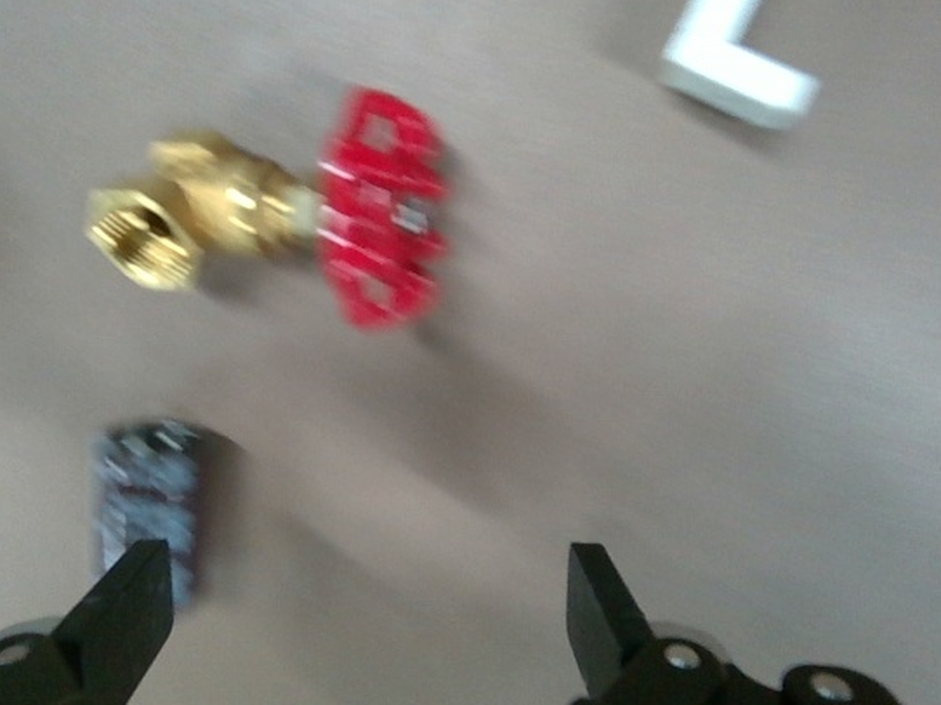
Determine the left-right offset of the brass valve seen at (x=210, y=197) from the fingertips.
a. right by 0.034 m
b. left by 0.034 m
b
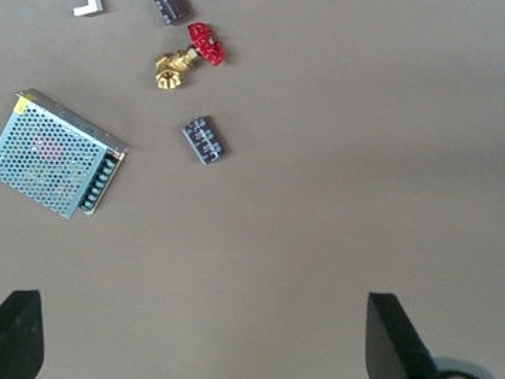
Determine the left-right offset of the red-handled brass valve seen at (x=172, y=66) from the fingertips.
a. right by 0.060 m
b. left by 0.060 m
b
